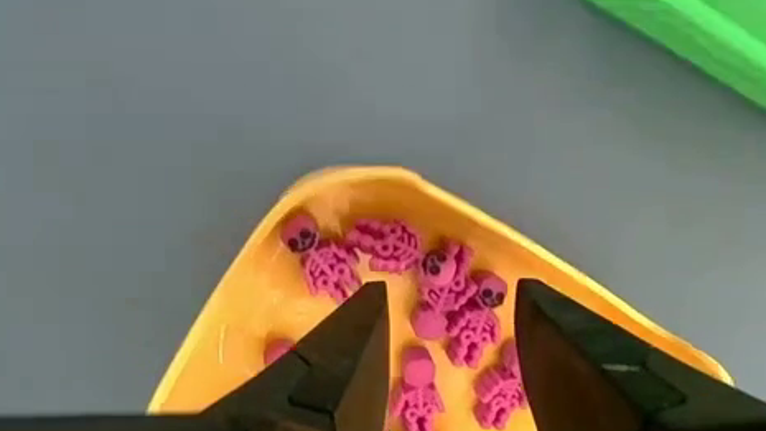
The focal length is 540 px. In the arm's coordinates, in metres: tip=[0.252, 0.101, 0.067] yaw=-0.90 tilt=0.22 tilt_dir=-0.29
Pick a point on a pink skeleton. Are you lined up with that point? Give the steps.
Pink skeleton: at (386, 239)
Where the gripper would land: (395, 242)
Gap right in the image: about -0.003 m
Gap up in the image: about 0.001 m
Image right, in the arm's axes = (cos(yaw), sin(yaw)) = (cos(-0.90), sin(-0.90)) = (0.622, -0.783)
Image up, in the arm's axes = (-sin(yaw), cos(yaw)) = (0.783, 0.622)
Move = gap right * image right + gap up * image up = -0.003 * (0.622, -0.783) + 0.001 * (0.783, 0.622) = (-0.001, 0.003) m
New position = tip + move = (0.252, 0.101) + (-0.001, 0.003) = (0.251, 0.104) m
Length of the move = sqrt((-0.001)^2 + 0.003^2) = 0.003 m
Lined up (within 0.02 m)? 0.003 < 0.02, so yes
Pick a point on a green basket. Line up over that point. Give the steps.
Green basket: at (751, 9)
Where the gripper would land: (395, 242)
Gap right in the image: about 0.128 m
Gap up in the image: about 0.075 m
Image right, in the arm's axes = (cos(yaw), sin(yaw)) = (cos(-0.90), sin(-0.90)) = (0.622, -0.783)
Image up, in the arm's axes = (-sin(yaw), cos(yaw)) = (0.783, 0.622)
Move = gap right * image right + gap up * image up = 0.128 * (0.622, -0.783) + 0.075 * (0.783, 0.622) = (0.138, -0.054) m
New position = tip + move = (0.252, 0.101) + (0.138, -0.054) = (0.390, 0.047) m
Length of the move = sqrt(0.138^2 + (-0.054)^2) = 0.148 m
Lined up to begin with (within 0.02 m)? 0.148 >= 0.02, so no
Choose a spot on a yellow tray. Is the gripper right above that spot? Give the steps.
Yellow tray: at (261, 306)
Where the gripper would land: (395, 242)
Gap right in the image: about -0.042 m
Gap up in the image: about -0.021 m
Image right, in the arm's axes = (cos(yaw), sin(yaw)) = (cos(-0.90), sin(-0.90)) = (0.622, -0.783)
Image up, in the arm's axes = (-sin(yaw), cos(yaw)) = (0.783, 0.622)
Move = gap right * image right + gap up * image up = -0.042 * (0.622, -0.783) + (-0.021) * (0.783, 0.622) = (-0.043, 0.020) m
New position = tip + move = (0.252, 0.101) + (-0.043, 0.020) = (0.209, 0.121) m
Length of the move = sqrt((-0.043)^2 + 0.020^2) = 0.047 m
Lined up (within 0.02 m)? 0.047 >= 0.02, so no
